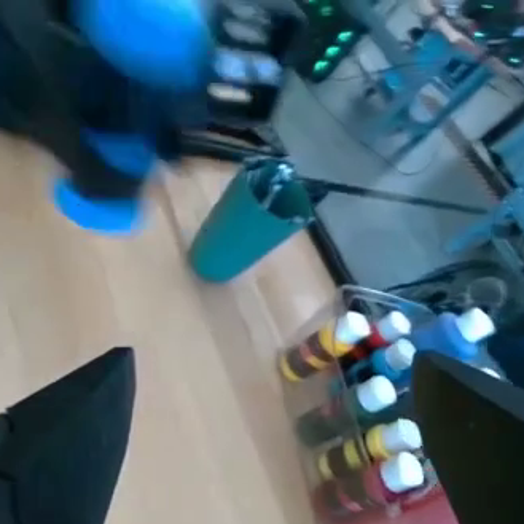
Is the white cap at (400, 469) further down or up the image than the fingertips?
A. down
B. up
A. down
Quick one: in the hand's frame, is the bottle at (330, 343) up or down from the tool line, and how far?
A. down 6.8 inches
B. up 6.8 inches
A. down 6.8 inches
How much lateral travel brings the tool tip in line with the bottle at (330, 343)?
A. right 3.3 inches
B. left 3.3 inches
A. right 3.3 inches
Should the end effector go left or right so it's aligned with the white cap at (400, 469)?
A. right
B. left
A. right
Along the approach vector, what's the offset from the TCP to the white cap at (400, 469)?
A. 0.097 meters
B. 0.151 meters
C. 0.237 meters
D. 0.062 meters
C. 0.237 meters
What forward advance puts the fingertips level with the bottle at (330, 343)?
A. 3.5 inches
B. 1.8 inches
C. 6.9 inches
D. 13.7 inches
D. 13.7 inches
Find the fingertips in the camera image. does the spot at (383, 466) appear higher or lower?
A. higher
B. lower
B. lower
